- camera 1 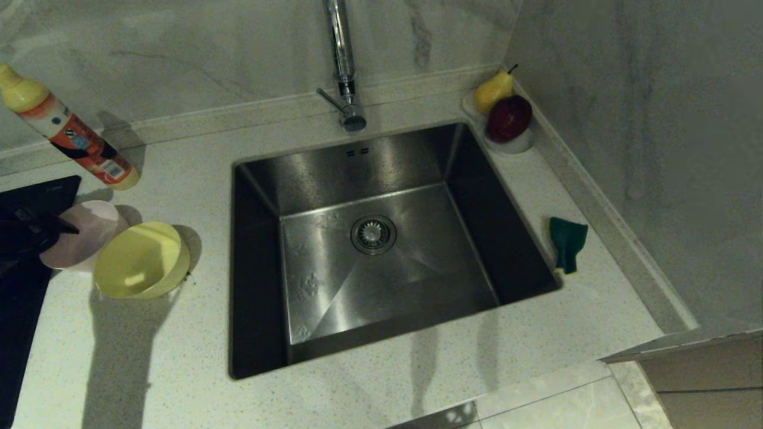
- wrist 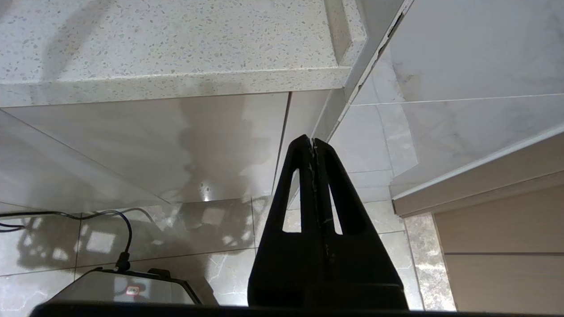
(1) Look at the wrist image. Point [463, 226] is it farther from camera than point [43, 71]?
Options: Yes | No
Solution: Yes
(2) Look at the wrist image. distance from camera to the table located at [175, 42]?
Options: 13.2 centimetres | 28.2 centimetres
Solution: 28.2 centimetres
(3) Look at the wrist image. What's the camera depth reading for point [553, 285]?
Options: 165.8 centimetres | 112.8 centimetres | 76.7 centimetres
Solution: 76.7 centimetres
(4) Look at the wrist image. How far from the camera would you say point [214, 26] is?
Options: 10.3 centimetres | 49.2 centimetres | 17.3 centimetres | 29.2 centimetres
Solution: 29.2 centimetres
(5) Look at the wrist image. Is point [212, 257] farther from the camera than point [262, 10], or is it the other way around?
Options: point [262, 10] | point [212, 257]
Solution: point [212, 257]
